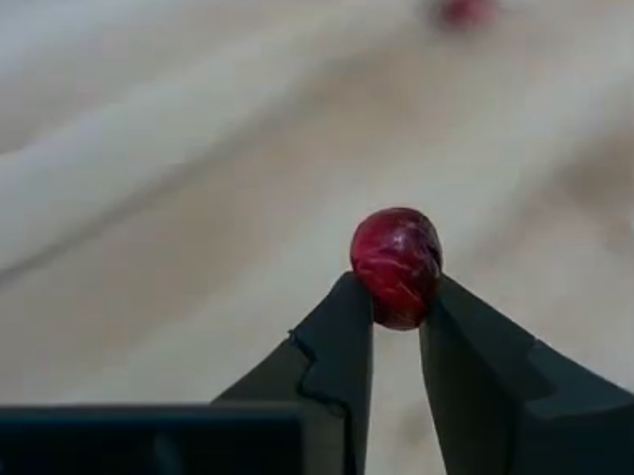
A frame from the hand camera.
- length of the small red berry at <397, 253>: 2 centimeters
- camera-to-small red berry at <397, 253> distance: 10 centimeters
